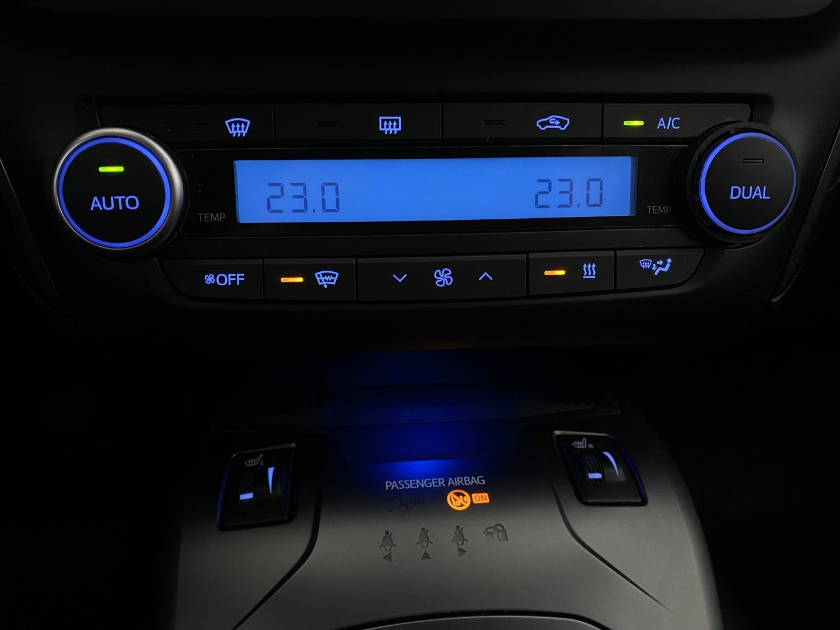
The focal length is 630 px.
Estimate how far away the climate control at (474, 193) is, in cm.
20.2
